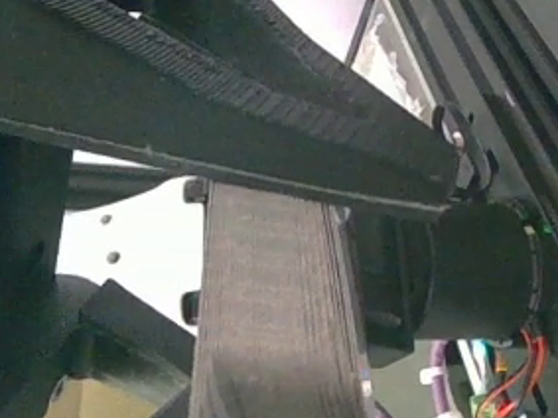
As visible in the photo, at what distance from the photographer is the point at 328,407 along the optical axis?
76 mm

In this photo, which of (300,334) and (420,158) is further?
(420,158)

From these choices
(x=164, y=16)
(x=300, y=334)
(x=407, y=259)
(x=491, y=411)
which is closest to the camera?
(x=300, y=334)

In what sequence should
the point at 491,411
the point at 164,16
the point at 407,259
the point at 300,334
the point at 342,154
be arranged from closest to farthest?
the point at 300,334, the point at 342,154, the point at 164,16, the point at 407,259, the point at 491,411

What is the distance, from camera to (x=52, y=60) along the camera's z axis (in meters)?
0.091

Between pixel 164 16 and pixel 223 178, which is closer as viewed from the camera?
pixel 223 178

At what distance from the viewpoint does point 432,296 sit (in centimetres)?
31.4

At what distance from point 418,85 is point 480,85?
87 mm

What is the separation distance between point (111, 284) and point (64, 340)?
1.9 cm

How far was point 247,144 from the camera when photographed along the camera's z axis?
97 millimetres

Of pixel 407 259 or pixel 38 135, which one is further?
pixel 407 259

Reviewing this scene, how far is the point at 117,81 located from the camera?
0.092m

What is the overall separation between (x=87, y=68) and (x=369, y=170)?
1.45 inches

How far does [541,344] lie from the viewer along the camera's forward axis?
32.8 cm

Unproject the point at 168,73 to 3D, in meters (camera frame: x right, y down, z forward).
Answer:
(-0.013, -0.016, 0.093)

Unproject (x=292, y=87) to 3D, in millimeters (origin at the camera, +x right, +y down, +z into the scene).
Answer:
(2, -19, 118)

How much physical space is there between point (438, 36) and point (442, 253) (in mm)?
196

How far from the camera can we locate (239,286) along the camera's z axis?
0.275 ft

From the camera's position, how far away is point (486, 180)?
38.4cm

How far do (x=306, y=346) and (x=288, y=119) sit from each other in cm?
3.2

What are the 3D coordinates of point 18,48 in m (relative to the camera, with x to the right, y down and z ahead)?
(-0.029, -0.018, 0.090)

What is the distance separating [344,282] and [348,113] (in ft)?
0.105

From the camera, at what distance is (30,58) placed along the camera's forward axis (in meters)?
0.090
